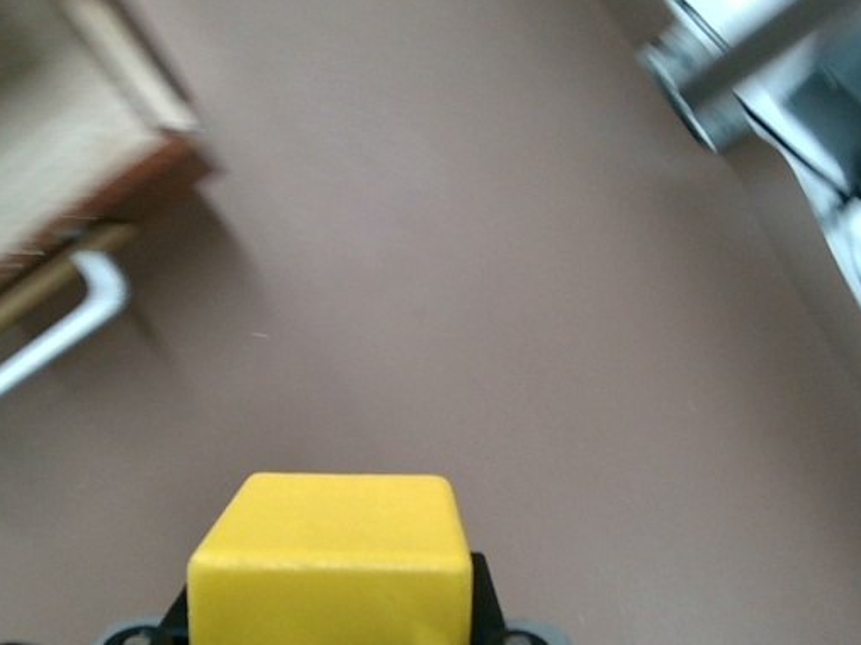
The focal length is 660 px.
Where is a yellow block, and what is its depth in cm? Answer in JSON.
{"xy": [330, 583], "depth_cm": 11.3}
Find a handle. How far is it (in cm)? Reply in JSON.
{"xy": [107, 287], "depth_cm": 34.9}
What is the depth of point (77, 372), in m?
0.487
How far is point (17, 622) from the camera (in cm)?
48.8
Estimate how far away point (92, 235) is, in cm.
33.6
